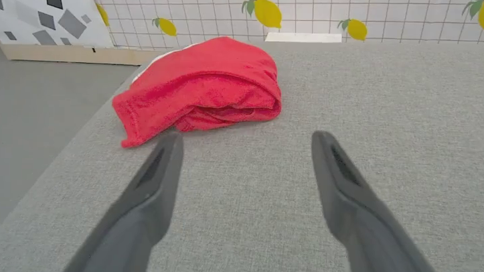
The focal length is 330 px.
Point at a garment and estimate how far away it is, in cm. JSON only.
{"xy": [207, 88], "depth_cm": 31.0}
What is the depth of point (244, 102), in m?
0.313
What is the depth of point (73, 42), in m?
1.221
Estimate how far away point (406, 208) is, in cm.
23.8
